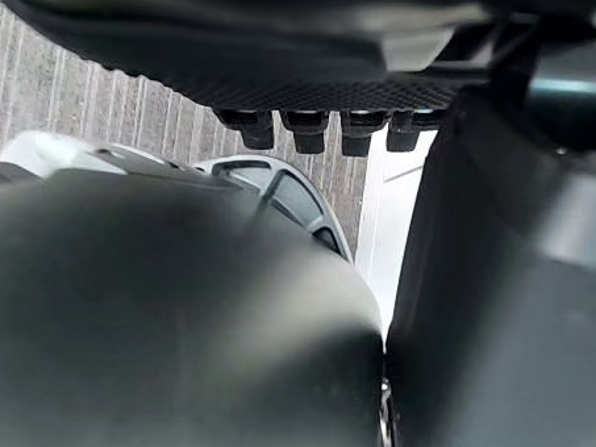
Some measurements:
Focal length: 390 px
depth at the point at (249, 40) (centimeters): 5.5
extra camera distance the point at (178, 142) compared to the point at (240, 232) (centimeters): 49.4
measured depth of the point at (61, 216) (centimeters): 7.3
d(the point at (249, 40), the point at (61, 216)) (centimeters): 4.6
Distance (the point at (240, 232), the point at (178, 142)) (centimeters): 53.4
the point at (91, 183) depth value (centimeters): 8.5
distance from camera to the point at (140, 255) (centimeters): 7.3
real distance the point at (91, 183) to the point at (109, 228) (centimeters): 1.6
